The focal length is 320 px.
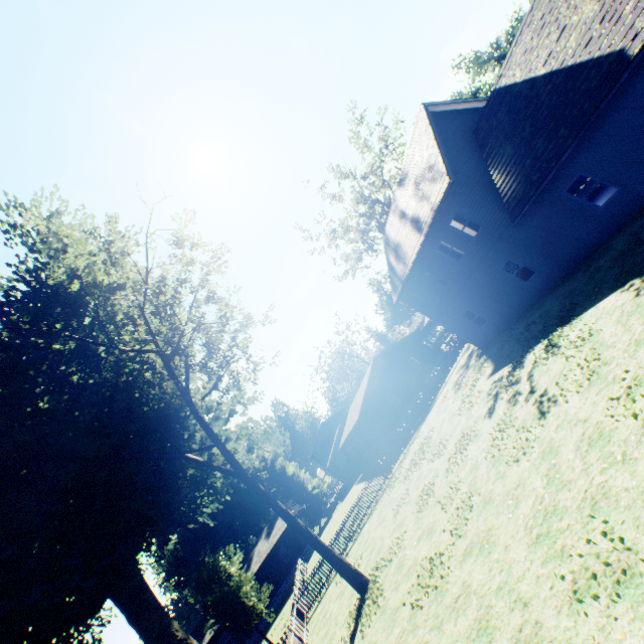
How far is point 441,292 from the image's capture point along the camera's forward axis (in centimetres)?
2150

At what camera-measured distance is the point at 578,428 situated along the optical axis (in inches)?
291

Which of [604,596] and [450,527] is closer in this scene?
[604,596]

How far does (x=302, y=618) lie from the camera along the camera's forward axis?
19516 mm

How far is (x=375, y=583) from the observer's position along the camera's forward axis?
13.1m

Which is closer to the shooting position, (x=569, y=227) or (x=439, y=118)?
(x=569, y=227)

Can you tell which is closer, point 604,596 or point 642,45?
point 604,596

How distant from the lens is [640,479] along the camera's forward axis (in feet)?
16.9

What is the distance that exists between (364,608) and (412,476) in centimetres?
742

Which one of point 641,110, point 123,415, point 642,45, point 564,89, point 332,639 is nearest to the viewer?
point 642,45

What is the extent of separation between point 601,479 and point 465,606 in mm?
4129

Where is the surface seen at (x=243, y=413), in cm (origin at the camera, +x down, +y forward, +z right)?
(626, 2214, -543)

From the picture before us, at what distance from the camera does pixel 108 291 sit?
67.8 ft

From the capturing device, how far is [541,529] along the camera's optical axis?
644 centimetres

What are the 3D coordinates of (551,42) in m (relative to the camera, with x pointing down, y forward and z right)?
(-10.87, 12.53, 8.95)

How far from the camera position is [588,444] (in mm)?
6754

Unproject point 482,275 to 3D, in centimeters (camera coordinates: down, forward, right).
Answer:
(-269, 1850, 922)

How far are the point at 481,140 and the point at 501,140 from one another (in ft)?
6.63

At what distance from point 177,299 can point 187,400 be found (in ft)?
16.3

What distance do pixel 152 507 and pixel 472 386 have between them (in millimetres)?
19550

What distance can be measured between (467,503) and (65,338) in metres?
14.8

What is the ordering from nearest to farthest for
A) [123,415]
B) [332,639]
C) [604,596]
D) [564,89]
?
1. [604,596]
2. [564,89]
3. [332,639]
4. [123,415]

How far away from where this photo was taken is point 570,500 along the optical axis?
6.23 meters
